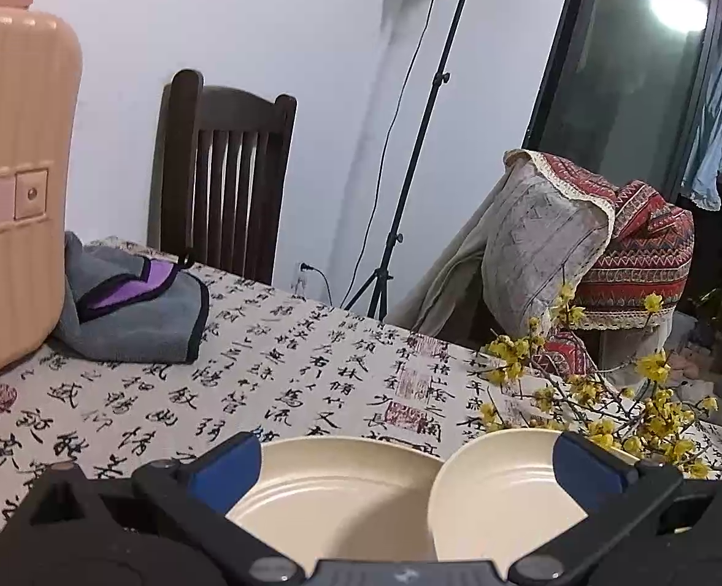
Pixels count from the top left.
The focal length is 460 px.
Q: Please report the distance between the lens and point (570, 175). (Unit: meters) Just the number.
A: 0.929
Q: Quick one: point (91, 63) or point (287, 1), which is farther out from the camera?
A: point (287, 1)
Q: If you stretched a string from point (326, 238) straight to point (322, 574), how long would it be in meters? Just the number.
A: 1.634
